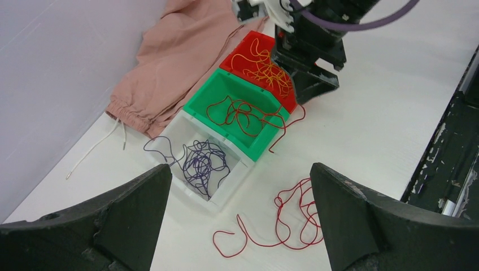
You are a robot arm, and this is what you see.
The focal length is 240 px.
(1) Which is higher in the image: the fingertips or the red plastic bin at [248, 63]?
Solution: the red plastic bin at [248, 63]
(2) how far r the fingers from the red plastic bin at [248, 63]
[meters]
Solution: 0.446
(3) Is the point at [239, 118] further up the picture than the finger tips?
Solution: yes
